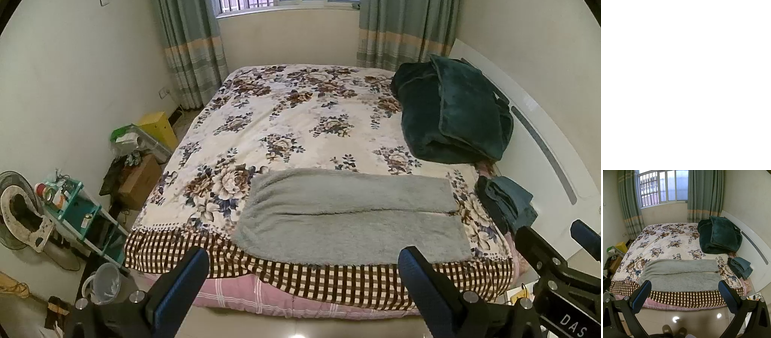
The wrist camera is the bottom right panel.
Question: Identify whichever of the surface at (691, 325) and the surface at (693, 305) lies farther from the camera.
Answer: surface at (691, 325)

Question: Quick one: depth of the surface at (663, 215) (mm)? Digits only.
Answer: 1860

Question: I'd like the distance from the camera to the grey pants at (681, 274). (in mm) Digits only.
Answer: 820

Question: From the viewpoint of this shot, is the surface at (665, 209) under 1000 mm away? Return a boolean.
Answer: false

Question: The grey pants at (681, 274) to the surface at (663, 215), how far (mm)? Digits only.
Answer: 1718

